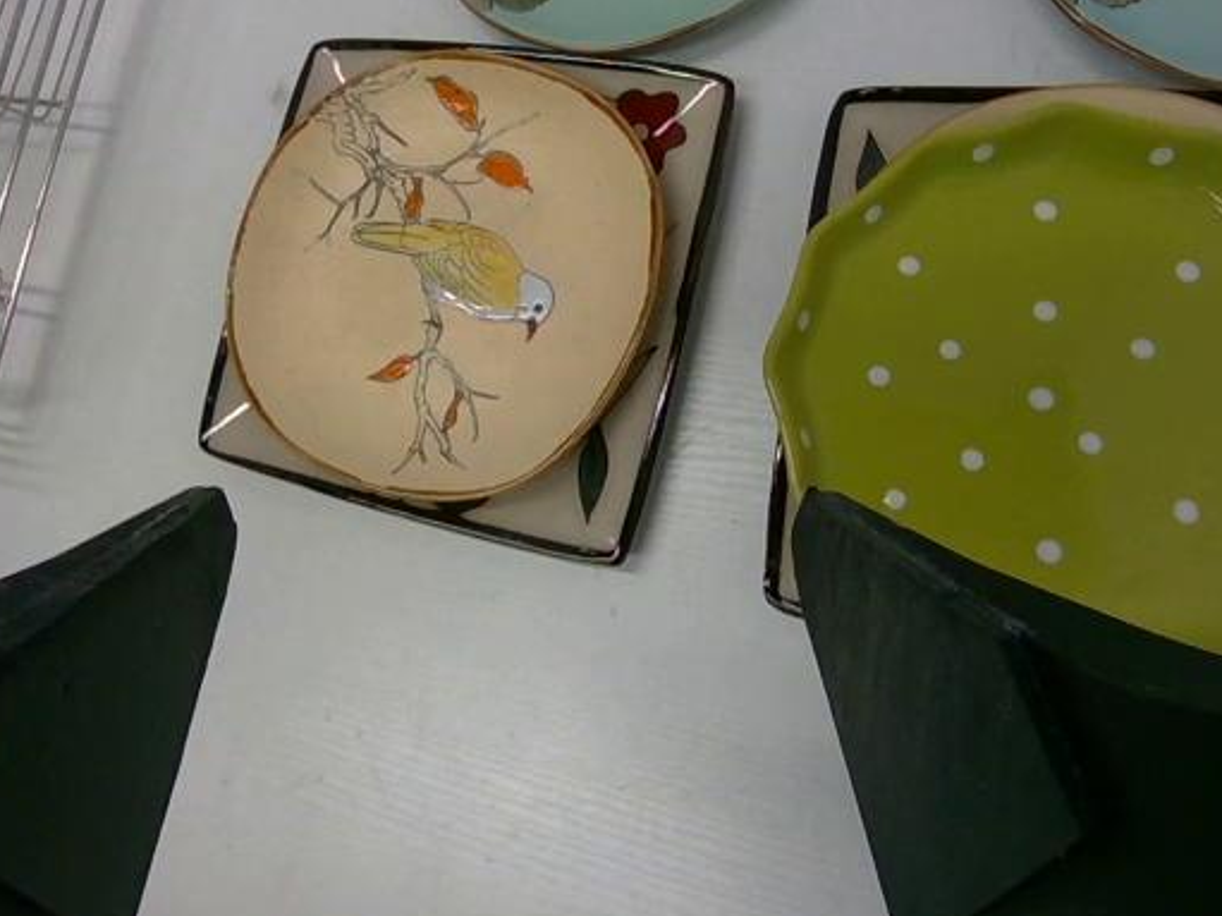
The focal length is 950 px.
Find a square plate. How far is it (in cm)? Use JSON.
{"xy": [575, 510], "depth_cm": 38.2}
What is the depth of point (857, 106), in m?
0.38
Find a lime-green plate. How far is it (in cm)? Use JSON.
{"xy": [1022, 355], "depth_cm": 31.9}
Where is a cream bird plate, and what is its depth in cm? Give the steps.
Pixel: (443, 283)
Opposite edges: (372, 486), (515, 60)
Size in pixels = sqrt((515 - 372)**2 + (486 - 60)**2) = 449 px
Actual size ~ 19.2 cm
Depth = focal length * actual size / size in pixels = 950 * 19.2 / 449 = 40.6 cm
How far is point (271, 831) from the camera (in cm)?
41.7
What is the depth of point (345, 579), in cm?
42.6
